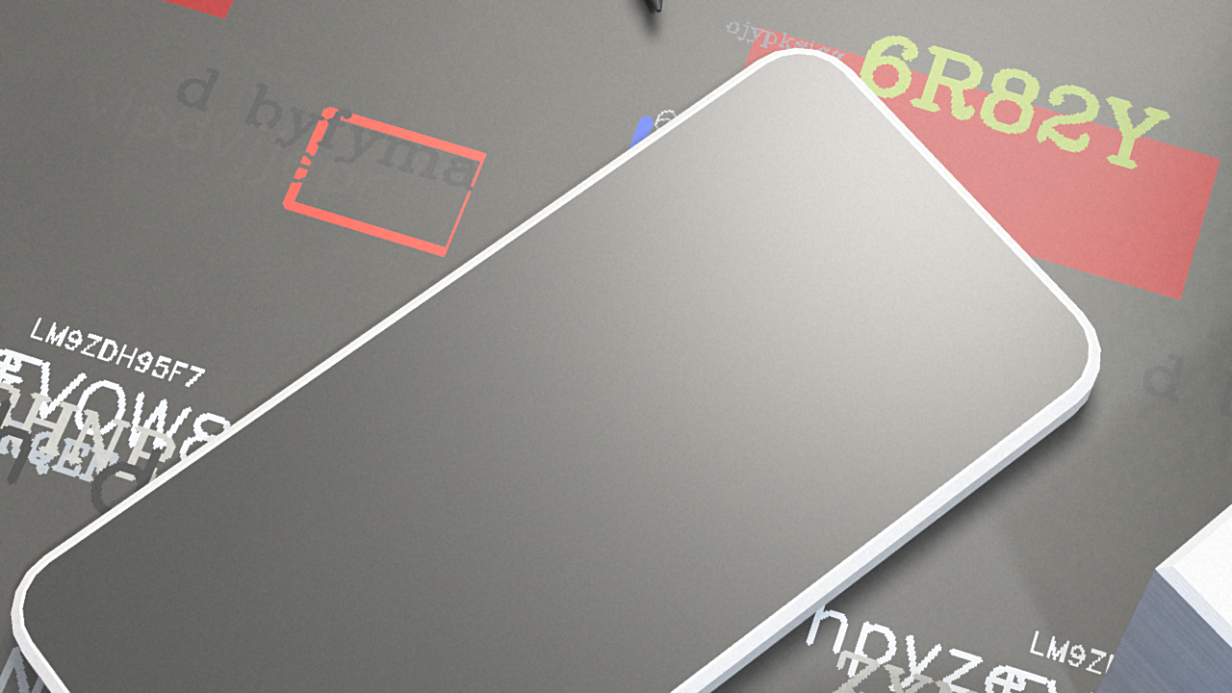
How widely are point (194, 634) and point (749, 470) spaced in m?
0.085

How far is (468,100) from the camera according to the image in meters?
0.458

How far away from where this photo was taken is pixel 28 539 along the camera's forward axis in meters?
0.426

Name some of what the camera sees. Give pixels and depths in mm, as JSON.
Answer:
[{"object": "phone", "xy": [600, 432], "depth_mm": 424}]

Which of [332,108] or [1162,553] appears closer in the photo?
[1162,553]

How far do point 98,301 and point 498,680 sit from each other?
0.092 meters

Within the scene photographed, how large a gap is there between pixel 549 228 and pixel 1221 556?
0.419ft

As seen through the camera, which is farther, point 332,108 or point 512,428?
point 332,108

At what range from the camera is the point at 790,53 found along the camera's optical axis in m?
0.451

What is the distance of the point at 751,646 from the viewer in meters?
0.411

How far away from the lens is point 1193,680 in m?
0.370

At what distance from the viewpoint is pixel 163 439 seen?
0.433 m

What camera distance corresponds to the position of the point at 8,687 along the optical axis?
16.39 inches

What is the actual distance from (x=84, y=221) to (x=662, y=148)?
0.093 metres

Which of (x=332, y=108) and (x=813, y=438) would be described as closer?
(x=813, y=438)

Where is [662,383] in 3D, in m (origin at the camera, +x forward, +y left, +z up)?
(0.427, -0.007, -0.006)

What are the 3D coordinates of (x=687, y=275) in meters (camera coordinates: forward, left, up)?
(0.435, -0.011, 0.011)

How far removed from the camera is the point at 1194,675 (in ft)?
1.210
